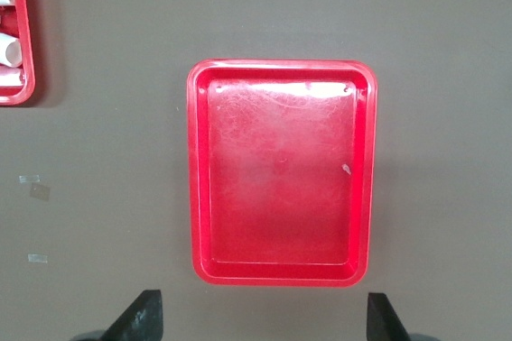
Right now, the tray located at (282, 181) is 373 mm from the gripper tips.
